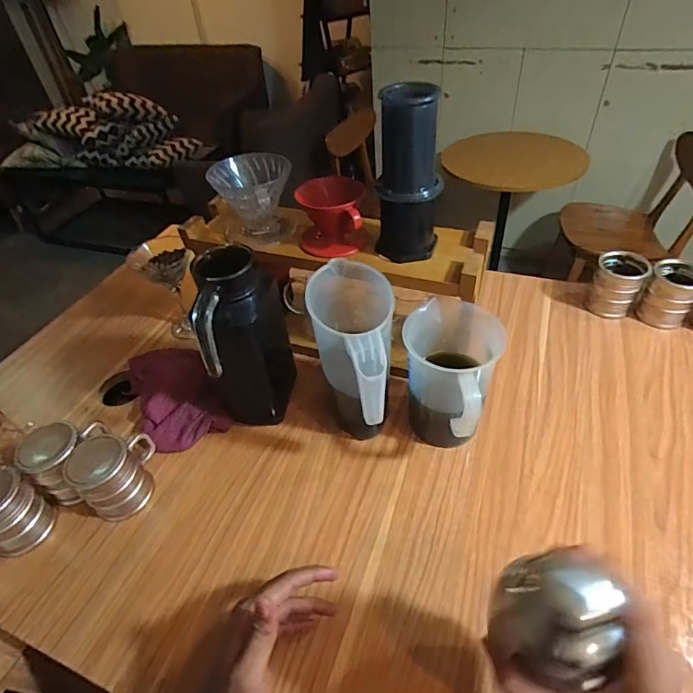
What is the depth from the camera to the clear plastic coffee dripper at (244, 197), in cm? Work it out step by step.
Edges: (256, 152), (257, 242)
True span across the line of sight ~ 13.0 cm
Apparent span = sqrt((257 - 256)**2 + (242 - 152)**2) = 90 px
Focal length ~ 440 px
Depth = focal length * true span / apparent span = 440 * 13.0 / 90 = 63.6 cm
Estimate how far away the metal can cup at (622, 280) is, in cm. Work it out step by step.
Edges: (629, 252), (608, 318)
True span across the line of sight ~ 11.7 cm
Apparent span = sqrt((629 - 608)**2 + (318 - 252)**2) = 69 px
Depth = focal length * true span / apparent span = 440 * 11.7 / 69 = 74.6 cm
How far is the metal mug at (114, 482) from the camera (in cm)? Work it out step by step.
Edges: (63, 477), (152, 477)
True span across the line of sight ~ 11.2 cm
Apparent span = 152 - 63 = 89 px
Depth = focal length * true span / apparent span = 440 * 11.2 / 89 = 55.4 cm
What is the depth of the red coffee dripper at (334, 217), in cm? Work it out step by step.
Edges: (330, 175), (330, 258)
True span across the line of sight ~ 11.1 cm
Apparent span = 258 - 175 = 83 px
Depth = focal length * true span / apparent span = 440 * 11.1 / 83 = 58.8 cm
